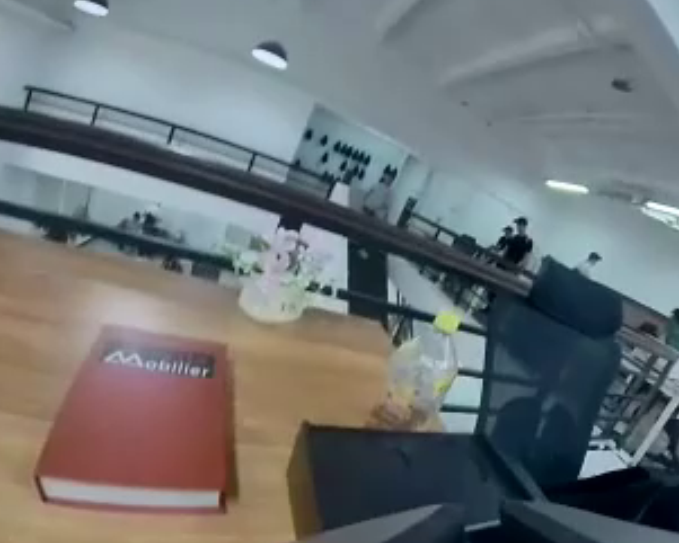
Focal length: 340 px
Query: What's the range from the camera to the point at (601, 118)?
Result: about 134.5 in
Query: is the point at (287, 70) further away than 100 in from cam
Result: yes
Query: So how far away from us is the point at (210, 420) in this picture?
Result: about 14.4 in
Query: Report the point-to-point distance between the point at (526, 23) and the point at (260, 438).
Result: about 170.7 in
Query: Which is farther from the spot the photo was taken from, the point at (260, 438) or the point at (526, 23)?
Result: the point at (526, 23)
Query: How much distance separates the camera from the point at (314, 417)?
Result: about 18.2 in
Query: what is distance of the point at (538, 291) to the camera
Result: about 31.4 in
